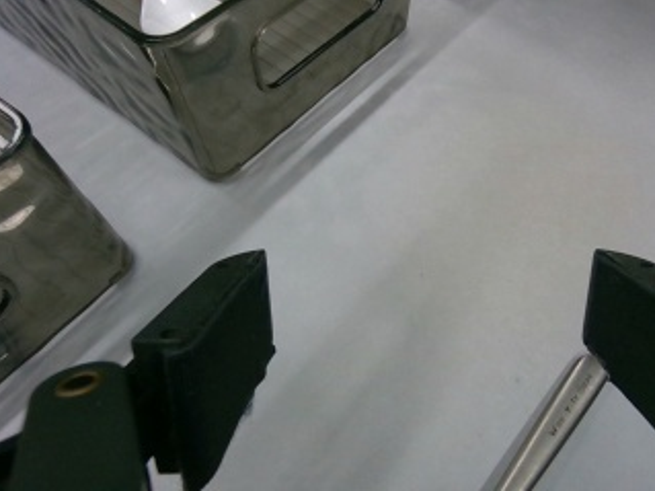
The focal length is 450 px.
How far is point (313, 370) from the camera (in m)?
0.167
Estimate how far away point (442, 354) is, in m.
0.174
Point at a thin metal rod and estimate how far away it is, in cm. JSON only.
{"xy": [584, 379], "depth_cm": 17.4}
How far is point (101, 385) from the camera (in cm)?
6.2
